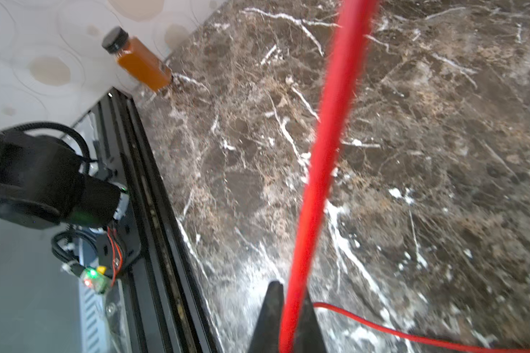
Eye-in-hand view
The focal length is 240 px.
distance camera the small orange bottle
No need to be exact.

Looks like 403 mm.

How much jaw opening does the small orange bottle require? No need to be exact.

Close to 50 mm.

